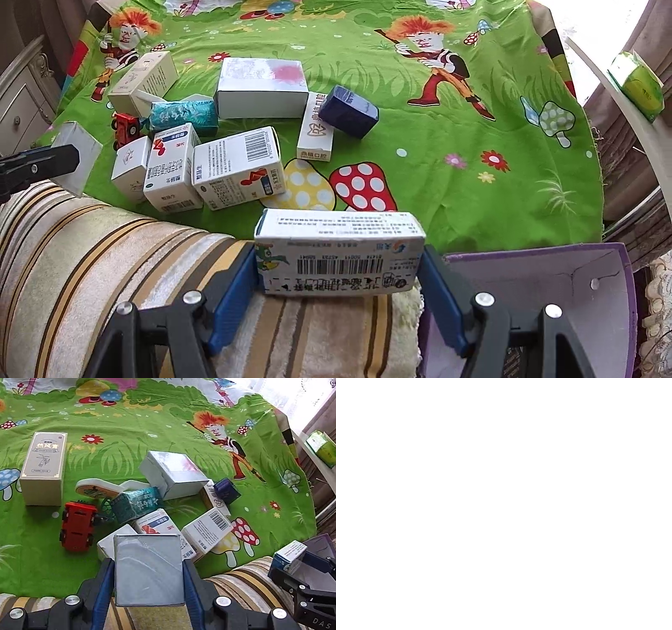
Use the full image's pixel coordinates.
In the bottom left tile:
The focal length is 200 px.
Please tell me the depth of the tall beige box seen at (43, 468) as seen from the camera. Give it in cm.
20.2 cm.

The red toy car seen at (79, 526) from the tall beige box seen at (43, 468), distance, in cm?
8.3 cm.

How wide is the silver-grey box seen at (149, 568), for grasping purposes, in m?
0.038 m.

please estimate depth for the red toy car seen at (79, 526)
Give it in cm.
19.4 cm.

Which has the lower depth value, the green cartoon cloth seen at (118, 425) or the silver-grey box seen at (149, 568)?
The silver-grey box.

